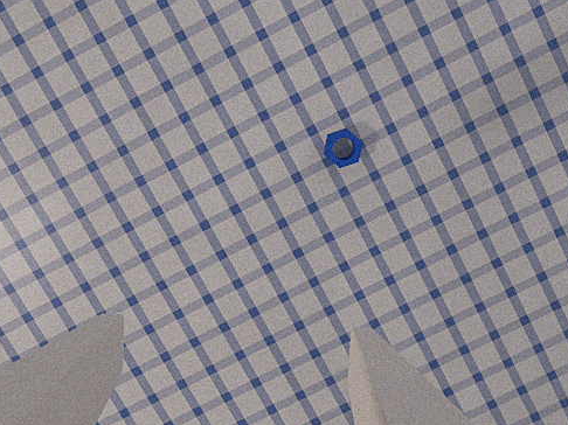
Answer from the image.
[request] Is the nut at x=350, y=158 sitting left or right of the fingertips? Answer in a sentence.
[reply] With respect to the fingers, the nut at x=350, y=158 is located on the right.
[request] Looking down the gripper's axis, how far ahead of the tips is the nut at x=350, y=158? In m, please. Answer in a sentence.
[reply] The along-axis distance from the fingertips to the nut at x=350, y=158 works out to 0.111 m.
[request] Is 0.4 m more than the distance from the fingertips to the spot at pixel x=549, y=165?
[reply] Yep.
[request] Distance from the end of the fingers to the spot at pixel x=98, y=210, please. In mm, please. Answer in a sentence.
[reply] Right now, the spot at pixel x=98, y=210 is 141 mm from the gripper tips.
